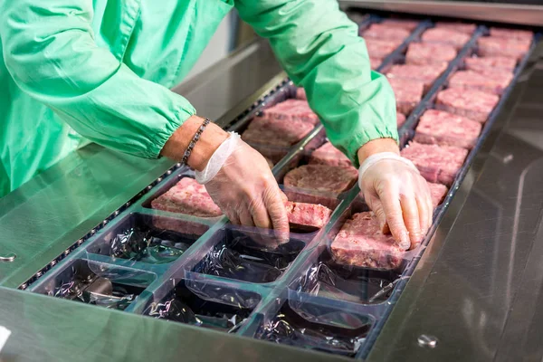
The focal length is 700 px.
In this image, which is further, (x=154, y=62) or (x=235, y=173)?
(x=154, y=62)

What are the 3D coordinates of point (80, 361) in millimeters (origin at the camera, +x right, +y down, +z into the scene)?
(-360, 341, 1329)

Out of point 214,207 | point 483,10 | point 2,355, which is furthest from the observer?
point 483,10

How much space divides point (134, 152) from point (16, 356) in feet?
1.97

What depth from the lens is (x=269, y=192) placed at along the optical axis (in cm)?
180

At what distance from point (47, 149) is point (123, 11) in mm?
528

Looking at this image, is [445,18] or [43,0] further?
[445,18]

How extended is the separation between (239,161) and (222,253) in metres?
0.24

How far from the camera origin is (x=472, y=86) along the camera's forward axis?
8.93 feet

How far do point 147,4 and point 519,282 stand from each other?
1.28 m

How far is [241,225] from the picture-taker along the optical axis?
183cm

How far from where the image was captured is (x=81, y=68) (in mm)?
1653

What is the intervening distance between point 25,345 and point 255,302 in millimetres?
485

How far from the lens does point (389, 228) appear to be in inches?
69.7

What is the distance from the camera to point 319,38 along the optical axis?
87.4 inches

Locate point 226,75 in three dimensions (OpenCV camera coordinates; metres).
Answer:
(-0.18, -0.43, 2.86)

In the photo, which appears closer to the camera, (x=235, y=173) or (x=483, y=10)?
(x=235, y=173)

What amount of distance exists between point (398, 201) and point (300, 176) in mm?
421

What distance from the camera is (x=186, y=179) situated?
2102 mm

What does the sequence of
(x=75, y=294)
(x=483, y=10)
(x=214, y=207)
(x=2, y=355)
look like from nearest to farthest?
(x=2, y=355), (x=75, y=294), (x=214, y=207), (x=483, y=10)

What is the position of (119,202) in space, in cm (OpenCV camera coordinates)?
(-42, 6, 192)

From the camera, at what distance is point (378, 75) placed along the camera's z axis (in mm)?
2225

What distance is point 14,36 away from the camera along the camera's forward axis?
1644 millimetres
